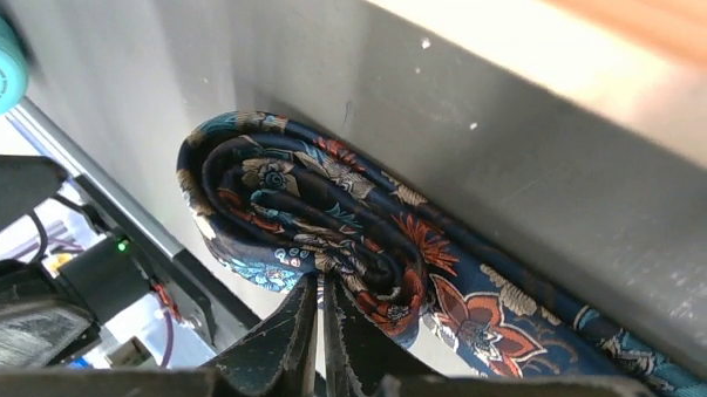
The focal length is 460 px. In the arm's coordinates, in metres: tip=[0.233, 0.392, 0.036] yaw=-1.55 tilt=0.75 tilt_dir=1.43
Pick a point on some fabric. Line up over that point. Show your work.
Fabric: at (286, 204)
Spot straight below the gripper: (367, 242)
Error right in the image ≈ -0.018 m
Error up in the image ≈ 0.021 m
Image right, in the arm's axes = (cos(yaw), sin(yaw)) = (cos(-1.55), sin(-1.55)) = (0.021, -1.000)
Image up, in the arm's axes = (-sin(yaw), cos(yaw)) = (1.000, 0.021)
Move = error right × image right + error up × image up = -0.018 × (0.021, -1.000) + 0.021 × (1.000, 0.021) = (0.021, 0.018) m
Target = tip + move = (0.233, 0.392) + (0.021, 0.018) = (0.254, 0.410) m
Length of the move = √(0.021² + 0.018²) = 0.028 m
Lined up before the move (within 0.02 m)? 0.028 ≥ 0.02, so no
